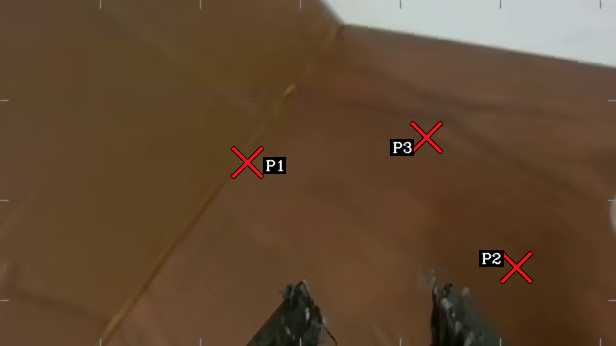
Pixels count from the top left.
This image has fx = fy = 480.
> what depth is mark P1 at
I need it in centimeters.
78.2 cm
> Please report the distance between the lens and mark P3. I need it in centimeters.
55.1 cm
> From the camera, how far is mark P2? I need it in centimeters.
40.5 cm
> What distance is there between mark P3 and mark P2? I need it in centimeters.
19.7 cm
